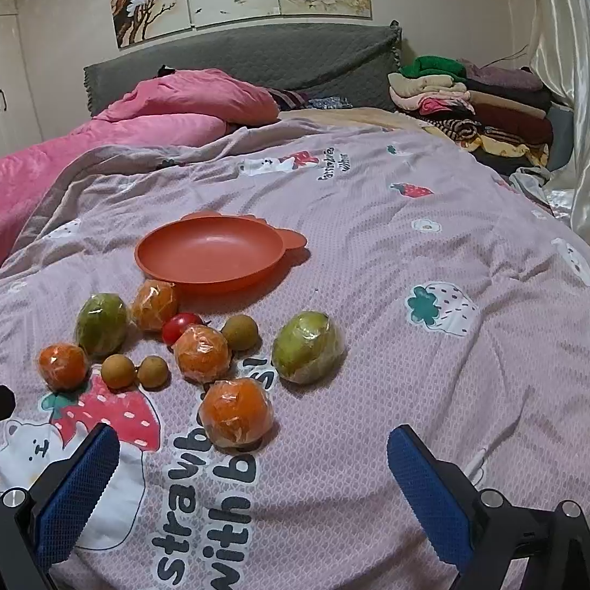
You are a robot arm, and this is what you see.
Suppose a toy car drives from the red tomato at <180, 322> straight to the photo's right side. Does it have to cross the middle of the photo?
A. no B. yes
B.
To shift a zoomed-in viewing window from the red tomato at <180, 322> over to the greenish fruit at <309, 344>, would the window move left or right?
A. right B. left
A.
